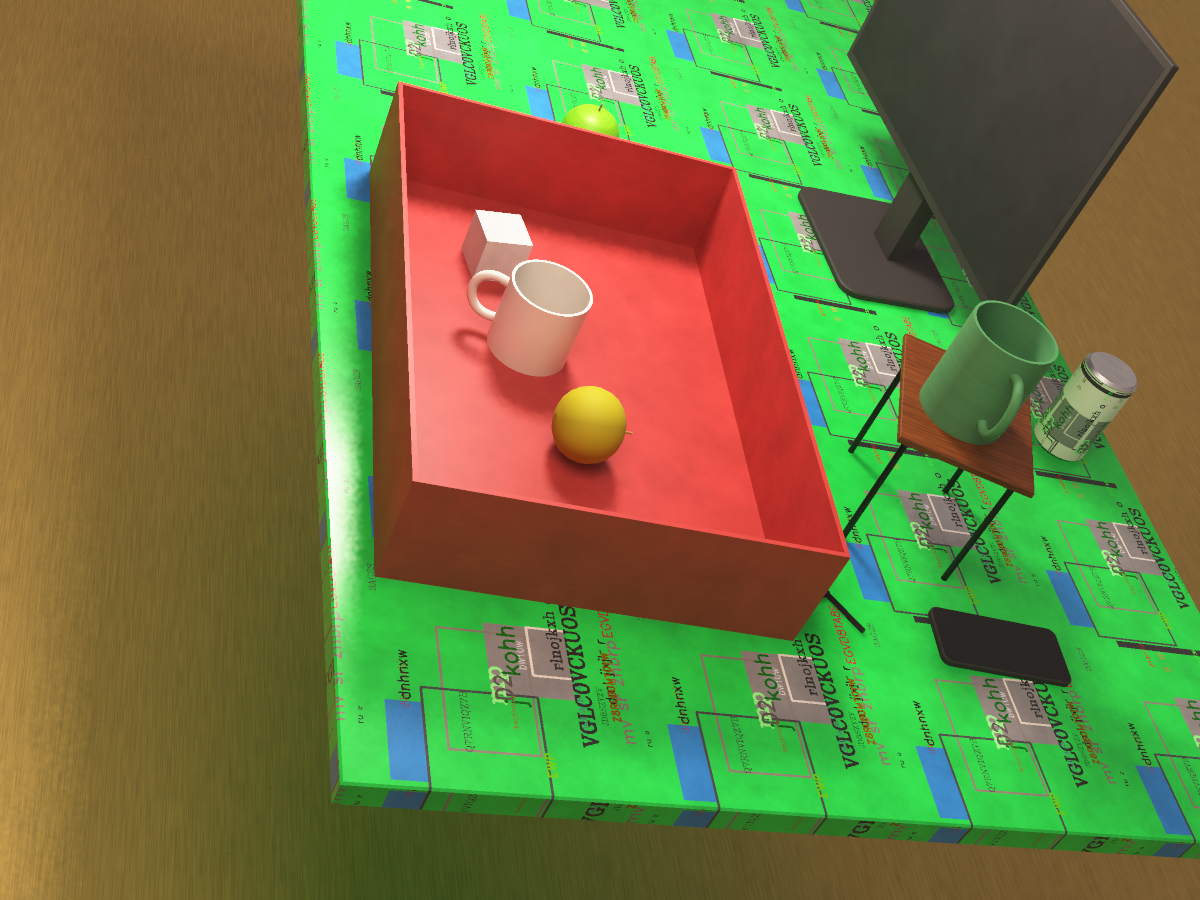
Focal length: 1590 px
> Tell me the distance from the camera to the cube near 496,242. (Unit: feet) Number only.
5.5
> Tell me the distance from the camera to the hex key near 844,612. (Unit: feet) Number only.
5.0
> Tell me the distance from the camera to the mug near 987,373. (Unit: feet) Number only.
4.9
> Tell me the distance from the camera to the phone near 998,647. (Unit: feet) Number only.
5.1
